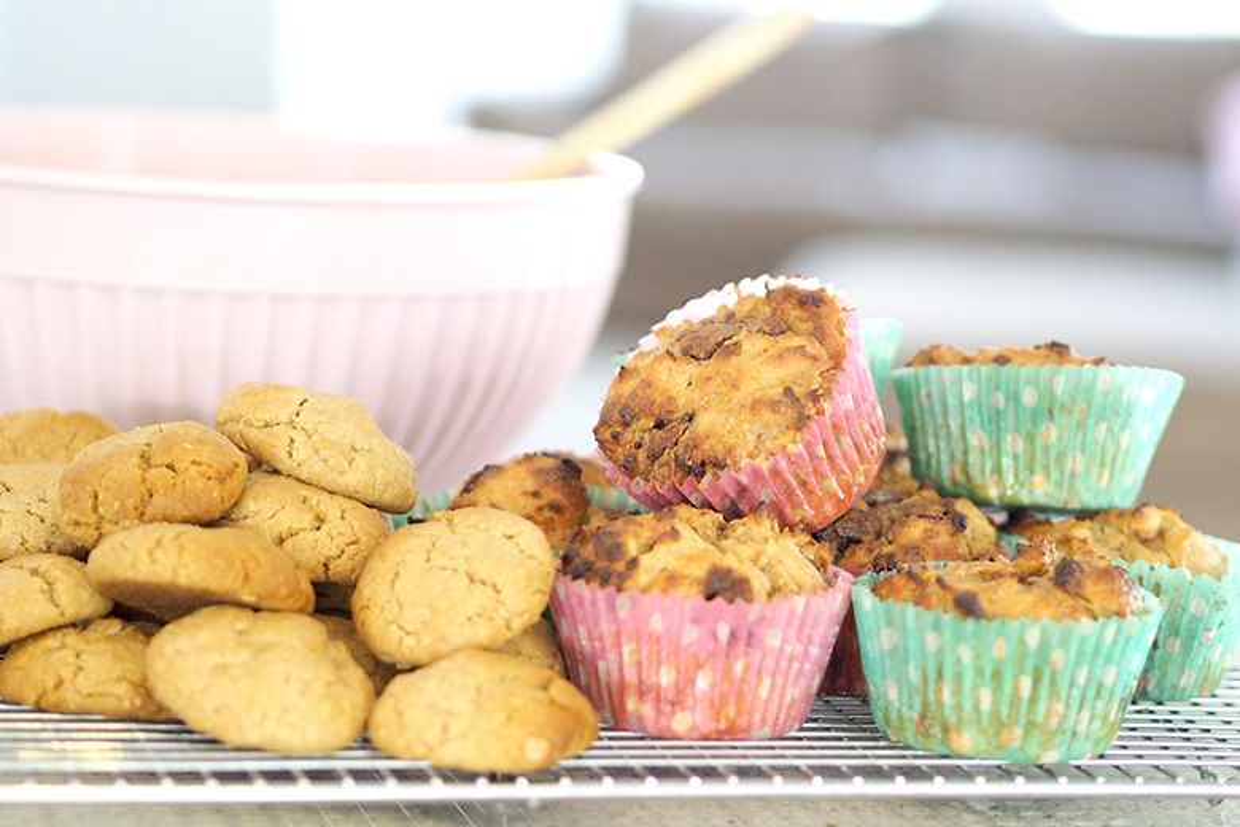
Give me the width of the muffin in pink liner at (x=698, y=625), please. In inches, please.
=> Roughly 3 inches
What's the as-the-crow-flies distance from the golden brown cookie at (x=197, y=570) to the wooden spoon handle at (x=674, y=89) (inches)?
=> Roughly 12 inches
How much is the distance from the round cookie at (x=484, y=714) to the muffin in pink liner at (x=698, y=625) (inches)?
=> Roughly 3 inches
Quick one: depth of the muffin in pink liner at (x=698, y=625) (inches)?
=> Roughly 20 inches
I'm curious how long the golden brown cookie at (x=197, y=570) is. In inches, please.
=> Roughly 2 inches
